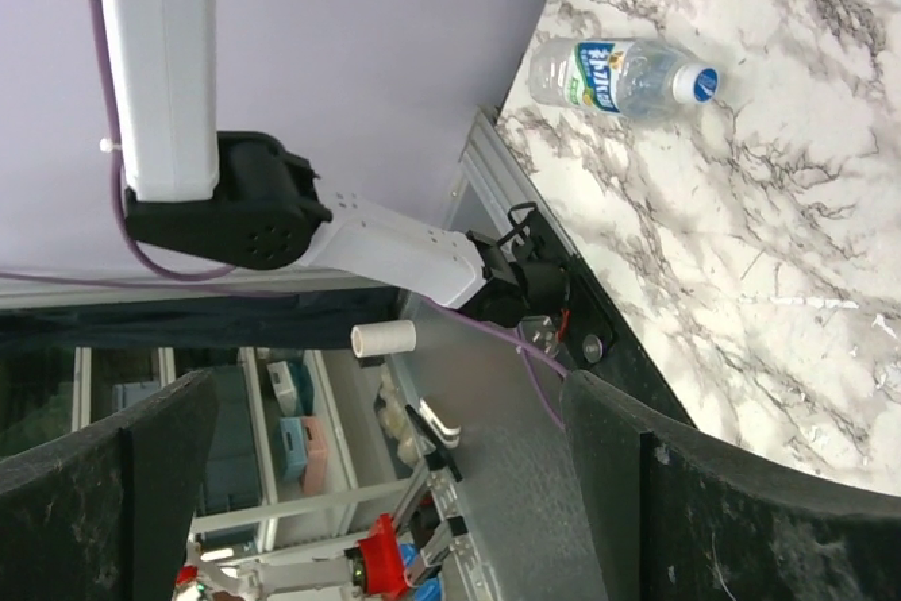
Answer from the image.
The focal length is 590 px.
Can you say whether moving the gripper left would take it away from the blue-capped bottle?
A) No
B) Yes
B
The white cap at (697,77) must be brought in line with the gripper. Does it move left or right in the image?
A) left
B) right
A
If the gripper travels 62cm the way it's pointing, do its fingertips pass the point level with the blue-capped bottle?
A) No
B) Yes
B
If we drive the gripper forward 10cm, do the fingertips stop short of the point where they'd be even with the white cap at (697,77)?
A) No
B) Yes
B
